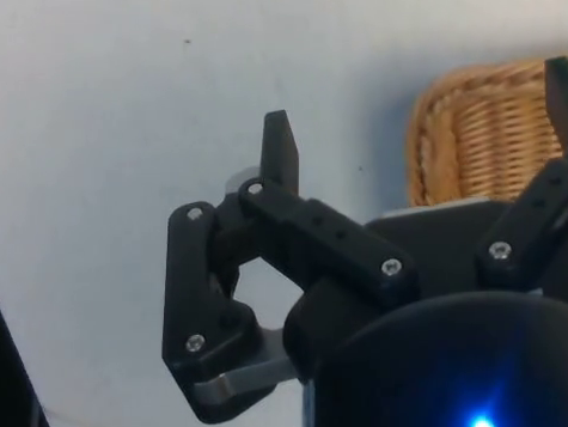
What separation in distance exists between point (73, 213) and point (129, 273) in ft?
0.19

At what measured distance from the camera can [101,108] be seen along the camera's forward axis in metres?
0.44

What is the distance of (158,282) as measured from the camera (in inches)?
20.25

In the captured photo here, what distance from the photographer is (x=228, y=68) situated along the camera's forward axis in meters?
0.42

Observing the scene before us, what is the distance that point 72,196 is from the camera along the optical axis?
1.574ft

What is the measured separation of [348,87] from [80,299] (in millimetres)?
253

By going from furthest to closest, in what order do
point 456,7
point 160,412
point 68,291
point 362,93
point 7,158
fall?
point 160,412 > point 68,291 > point 7,158 > point 362,93 > point 456,7

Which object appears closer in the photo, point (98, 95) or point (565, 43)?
point (565, 43)

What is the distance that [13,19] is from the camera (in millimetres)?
415

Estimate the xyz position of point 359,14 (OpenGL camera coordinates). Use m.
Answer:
(0.041, 0.108, -0.392)

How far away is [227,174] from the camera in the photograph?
18.04 inches

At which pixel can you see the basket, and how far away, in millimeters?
[517, 140], 411 millimeters

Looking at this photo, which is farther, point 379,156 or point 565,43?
point 379,156

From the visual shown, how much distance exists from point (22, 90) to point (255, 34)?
0.478 ft

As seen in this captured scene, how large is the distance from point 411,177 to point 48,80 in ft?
0.73

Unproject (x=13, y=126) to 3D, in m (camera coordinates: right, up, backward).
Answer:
(-0.165, 0.054, -0.454)

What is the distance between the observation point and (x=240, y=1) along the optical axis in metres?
0.40

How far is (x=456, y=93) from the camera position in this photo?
0.34 meters
